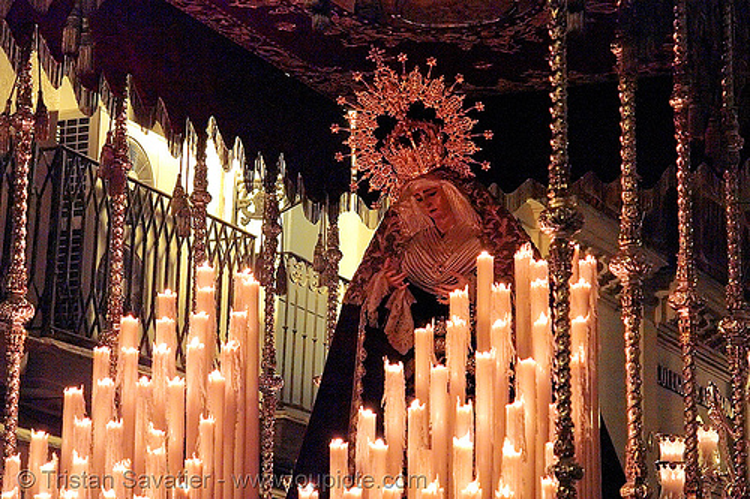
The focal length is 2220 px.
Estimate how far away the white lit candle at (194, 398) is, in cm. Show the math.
Endpoints: (196, 337), (192, 455)
Actual size ≈ 33.3 cm
Size in the image = √((196 - 192)² + (455 - 337)²) = 118 px
Depth = focal length · actual size / size in the image = 2220 · 33.3 / 118 = 626.5 cm
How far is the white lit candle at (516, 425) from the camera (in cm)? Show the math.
Endpoints: (516, 399), (516, 450)
Actual size ≈ 14.1 cm
Size in the image = 450 - 399 = 51 px
Depth = focal length · actual size / size in the image = 2220 · 14.1 / 51 = 613.8 cm
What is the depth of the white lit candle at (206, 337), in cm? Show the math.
Endpoints: (205, 312), (207, 371)
Actual size ≈ 16.9 cm
Size in the image = √((207 - 205)² + (371 - 312)²) = 59 px
Depth = focal length · actual size / size in the image = 2220 · 16.9 / 59 = 635.9 cm
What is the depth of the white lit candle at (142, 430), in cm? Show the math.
Endpoints: (146, 376), (139, 475)
Actual size ≈ 28.9 cm
Size in the image = √((146 - 139)² + (475 - 376)²) = 99 px
Depth = focal length · actual size / size in the image = 2220 · 28.9 / 99 = 648.1 cm
